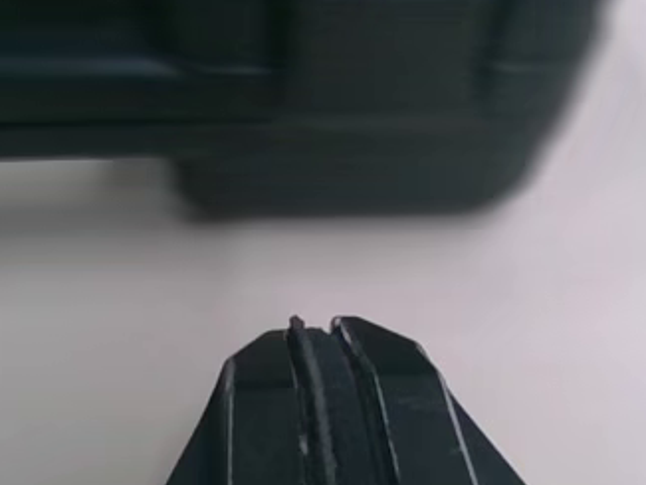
Q1. Tell me which of the surface at 284,420 and the surface at 193,224 is more distant from the lens.
A1. the surface at 193,224

Q2. Guess how far the surface at 450,88 is from the lens. [cm] Round it.
A2. 10 cm

Q3. Distance between the surface at 450,88 and the surface at 193,224 please
[cm] Round it.
A3. 4 cm

Q4. What distance separates the surface at 534,214 from the camera (cm)? Round it.
A4. 12 cm

Q5. From where this photo was taken, how far away is the surface at 456,244 (cm)? Round it.
A5. 12 cm

Q6. Measure the straight-line distance from the surface at 234,444 to the surface at 456,244. [cm] Round it.
A6. 6 cm

